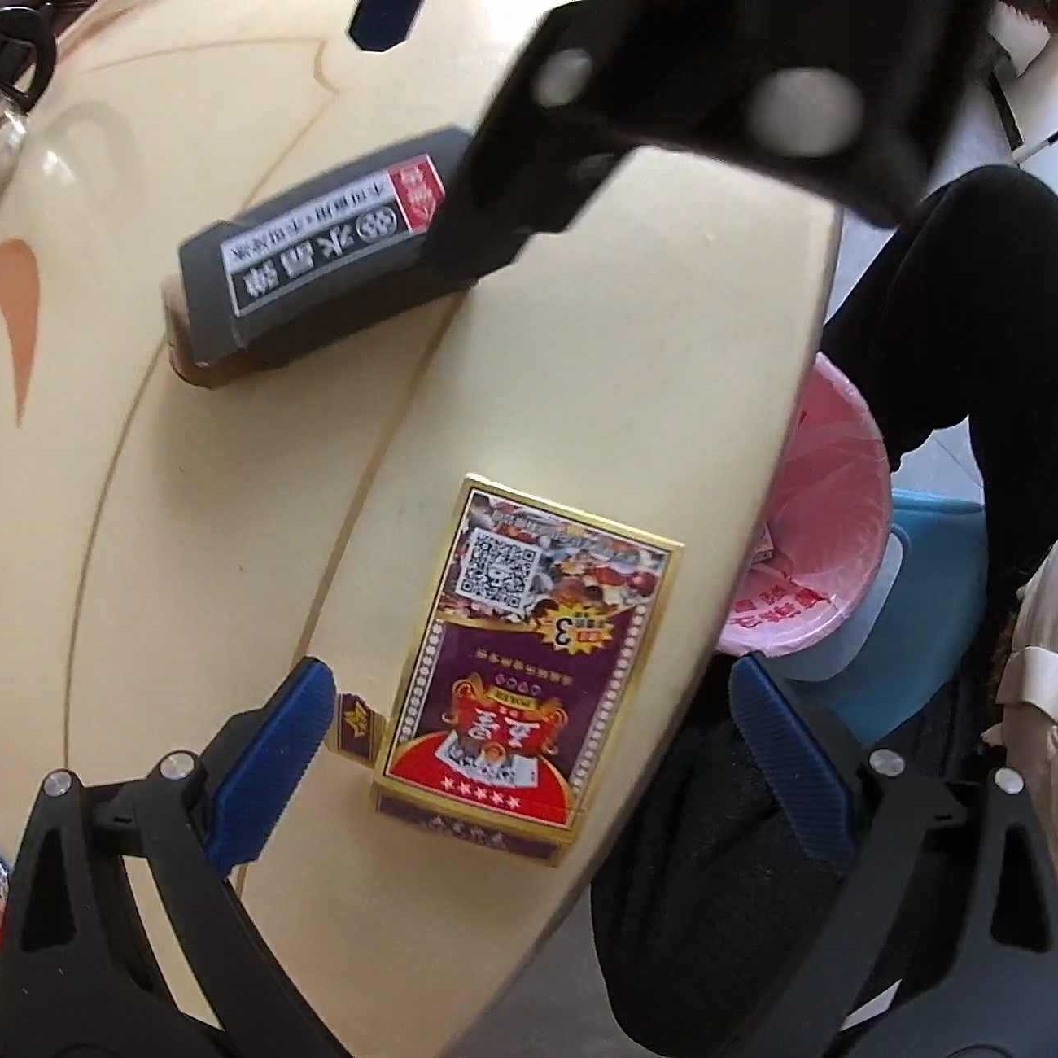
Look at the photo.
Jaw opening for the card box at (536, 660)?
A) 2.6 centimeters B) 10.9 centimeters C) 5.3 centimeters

C

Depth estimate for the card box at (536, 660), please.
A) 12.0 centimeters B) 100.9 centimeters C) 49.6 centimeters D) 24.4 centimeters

A

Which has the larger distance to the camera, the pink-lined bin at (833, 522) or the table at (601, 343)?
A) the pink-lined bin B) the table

A

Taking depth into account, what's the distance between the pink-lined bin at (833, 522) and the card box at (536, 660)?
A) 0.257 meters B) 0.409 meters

B

